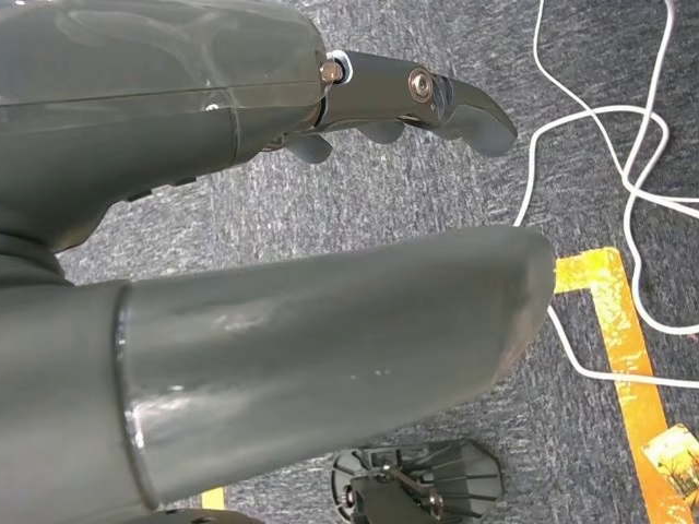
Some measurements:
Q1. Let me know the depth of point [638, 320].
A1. Somewhere near 55.5 cm.

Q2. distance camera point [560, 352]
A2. Depth: 59.2 cm.

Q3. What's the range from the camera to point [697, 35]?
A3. Roughly 57.5 cm.

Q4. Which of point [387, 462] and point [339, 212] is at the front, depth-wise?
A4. Should be point [387, 462].

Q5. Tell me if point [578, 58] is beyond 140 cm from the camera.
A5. No

